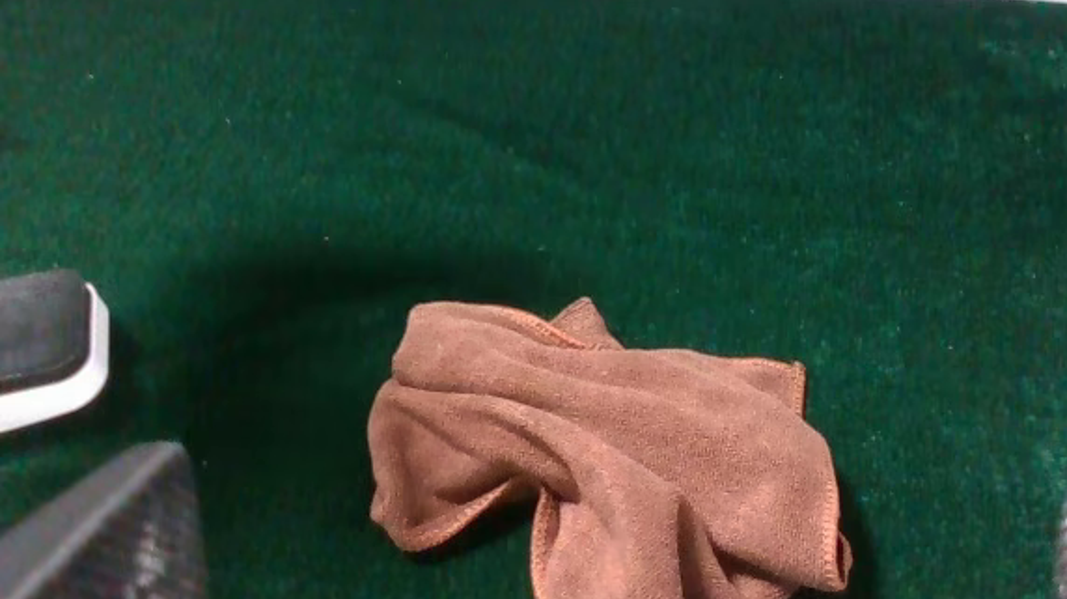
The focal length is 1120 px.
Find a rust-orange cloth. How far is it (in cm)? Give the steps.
Pixel: (609, 469)
Edges: (374, 482), (836, 482)
Size in pixels = 836 - 374 = 462 px
True size ~ 17.4 cm
Distance = focal length * true size / size in pixels = 1120 * 17.4 / 462 = 42.2 cm
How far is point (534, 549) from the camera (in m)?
0.418
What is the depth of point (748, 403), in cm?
43.4
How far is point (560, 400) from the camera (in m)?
0.434
